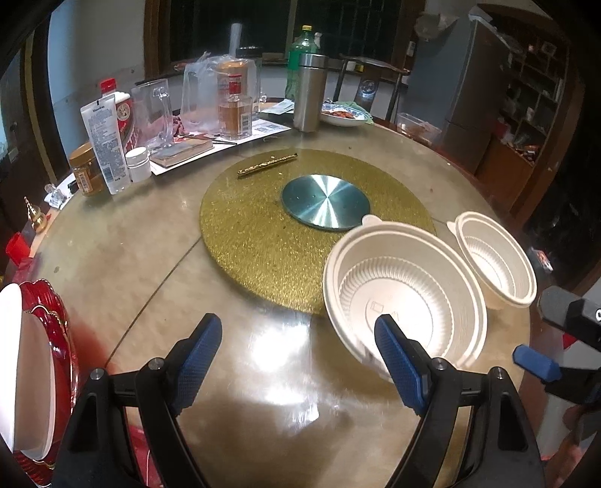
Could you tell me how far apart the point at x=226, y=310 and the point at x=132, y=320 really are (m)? 0.106m
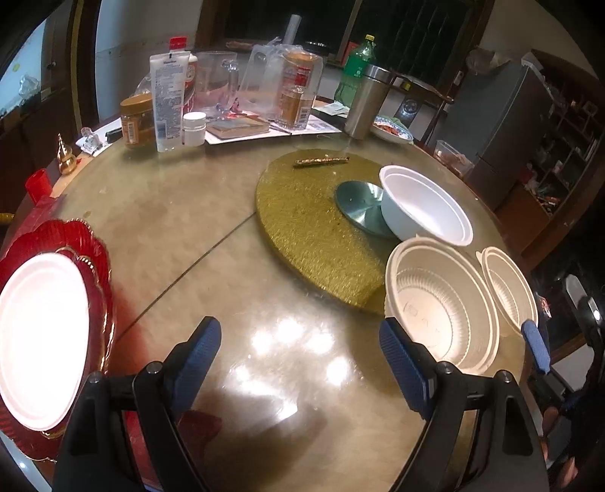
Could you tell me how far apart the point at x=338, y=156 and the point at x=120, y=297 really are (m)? 0.398m
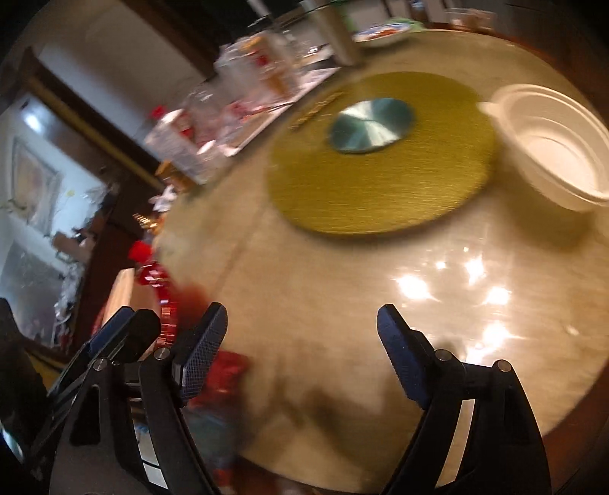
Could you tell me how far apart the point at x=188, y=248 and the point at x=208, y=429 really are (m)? 0.312m
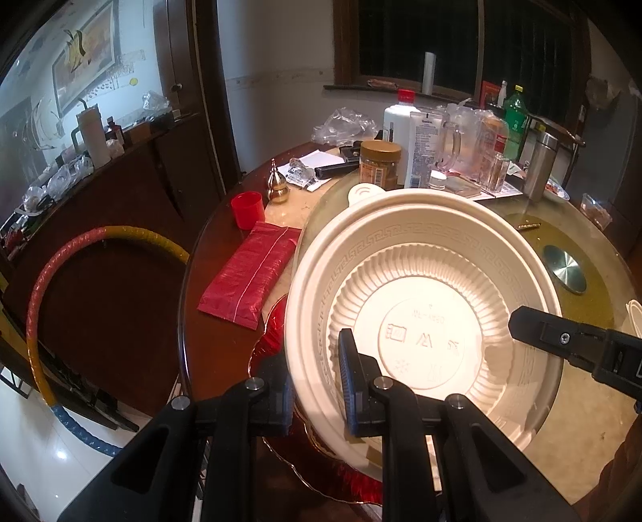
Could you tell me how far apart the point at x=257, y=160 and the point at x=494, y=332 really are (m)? 1.910m
